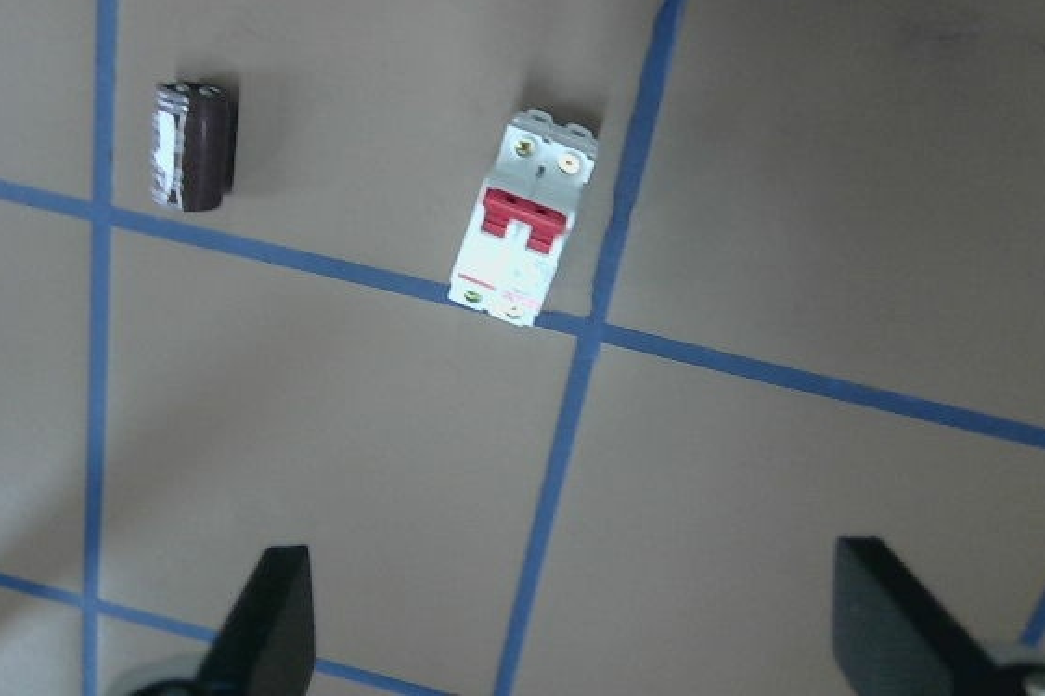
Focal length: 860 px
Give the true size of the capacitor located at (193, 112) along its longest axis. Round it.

5 cm

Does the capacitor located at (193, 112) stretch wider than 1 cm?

Yes

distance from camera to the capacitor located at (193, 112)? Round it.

36 cm

